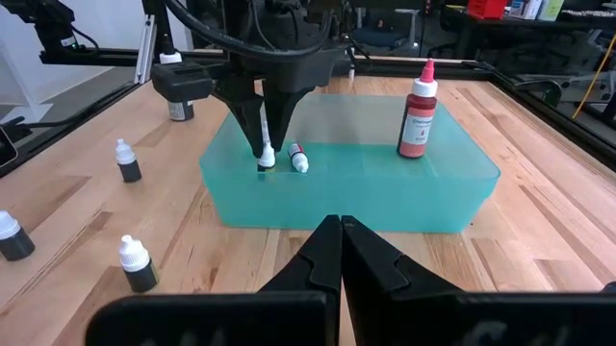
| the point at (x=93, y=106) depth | 506 millimetres |
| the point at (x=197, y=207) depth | 314 millimetres |
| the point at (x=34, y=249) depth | 262 millimetres |
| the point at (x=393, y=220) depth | 281 millimetres |
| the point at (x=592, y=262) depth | 267 millimetres |
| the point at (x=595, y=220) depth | 313 millimetres |
